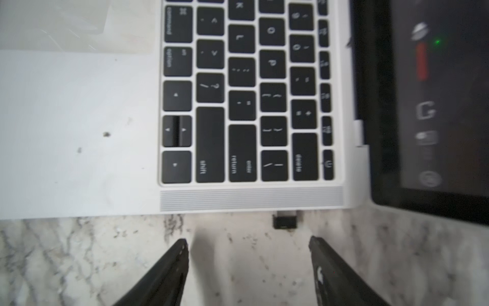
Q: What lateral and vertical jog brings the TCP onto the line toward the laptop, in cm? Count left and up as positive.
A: [3.7, 6.6]
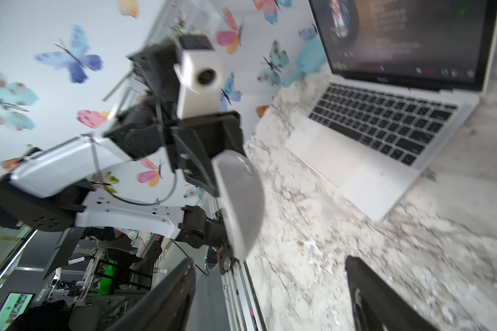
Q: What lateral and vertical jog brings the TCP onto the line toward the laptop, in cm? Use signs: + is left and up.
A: [-21.9, 10.5]
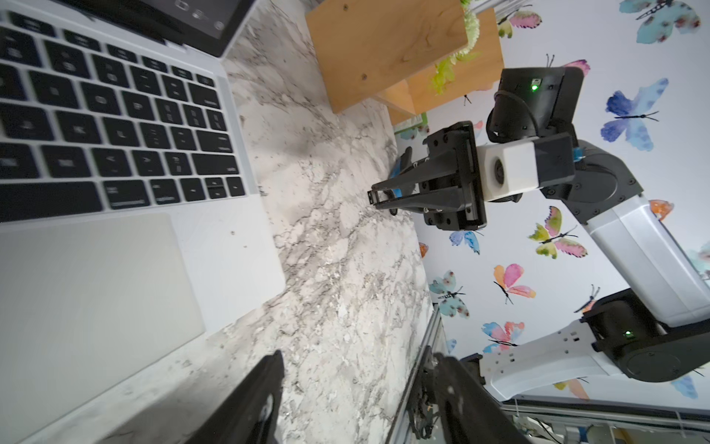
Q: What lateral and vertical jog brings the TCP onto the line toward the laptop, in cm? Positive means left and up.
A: [13.8, 0.1]
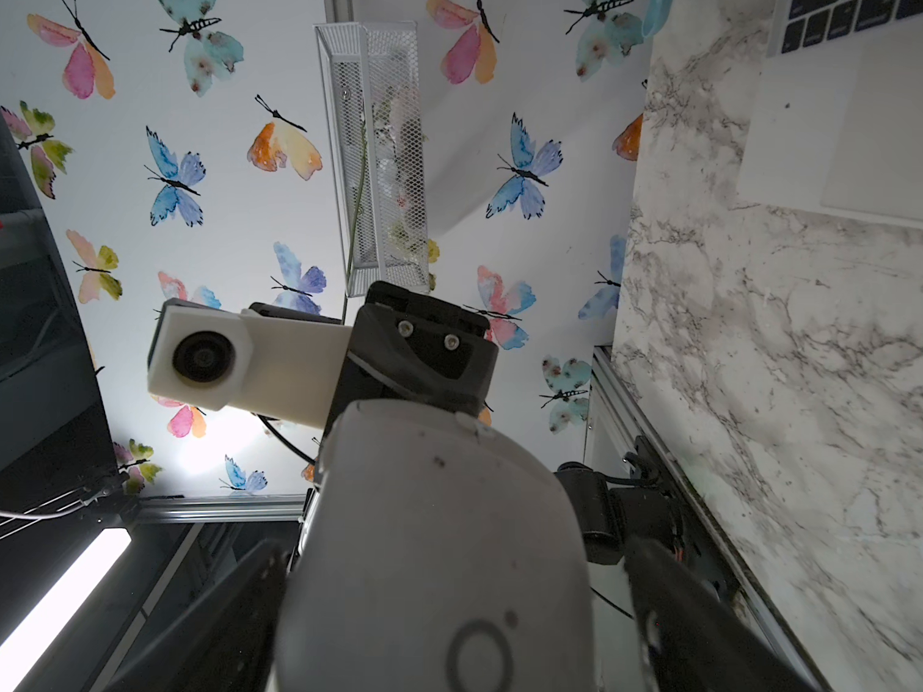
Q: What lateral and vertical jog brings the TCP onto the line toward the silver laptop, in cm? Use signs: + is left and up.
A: [-23.5, 8.1]
